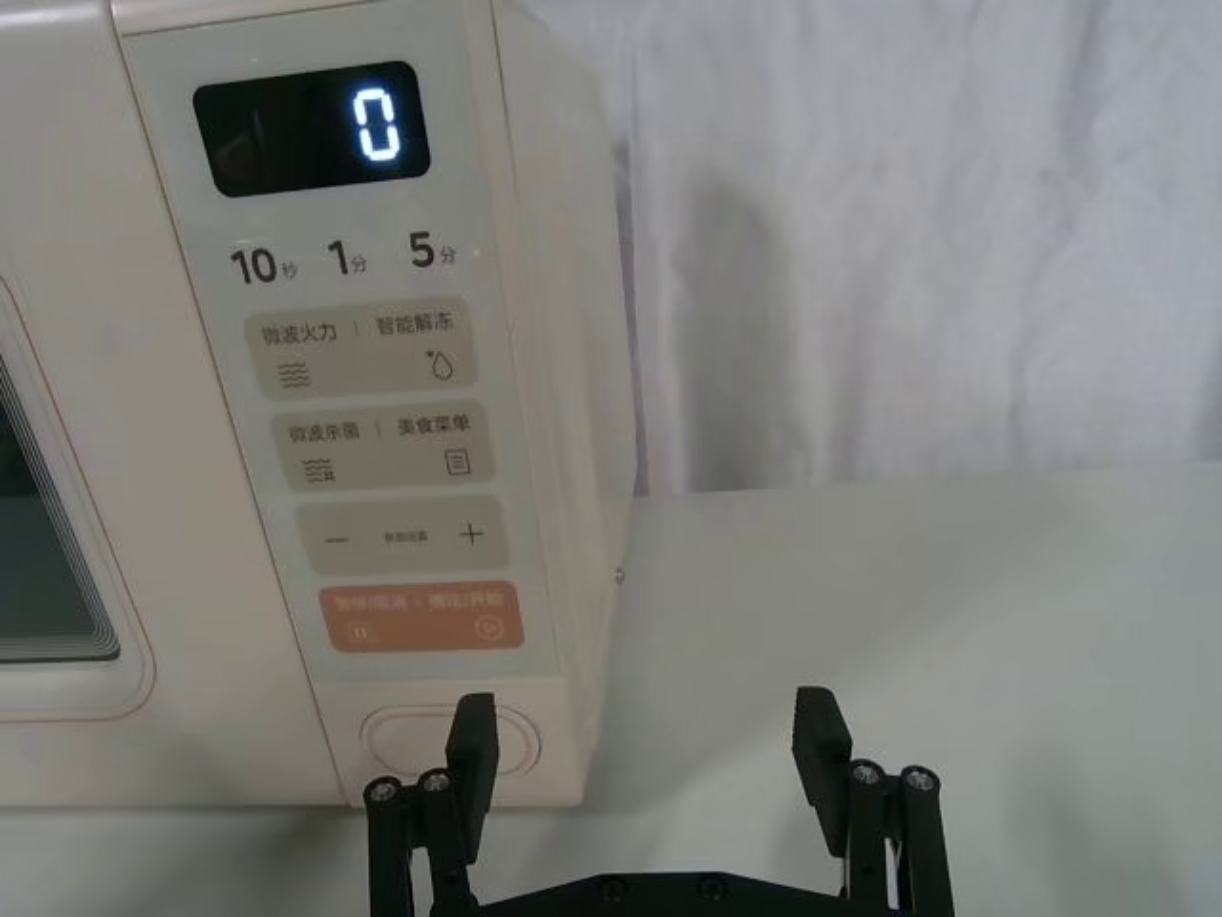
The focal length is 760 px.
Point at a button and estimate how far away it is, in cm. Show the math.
Location: (447, 533)
Edges: (305, 541), (503, 531)
Size in pixels = √((503 − 305)² + (541 − 531)²) = 198 px
Real size ≈ 5.7 cm
Distance = focal length × real size / size in pixels = 760 × 5.7 / 198 = 21.9 cm
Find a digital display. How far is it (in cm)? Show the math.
Location: (325, 128)
Edges: (204, 144), (422, 116)
Size in pixels = √((422 − 204)² + (144 − 116)²) = 220 px
Real size ≈ 5.2 cm
Distance = focal length × real size / size in pixels = 760 × 5.2 / 220 = 18.0 cm
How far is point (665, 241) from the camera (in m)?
0.506
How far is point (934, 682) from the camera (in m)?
0.304
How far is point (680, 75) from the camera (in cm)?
46.6
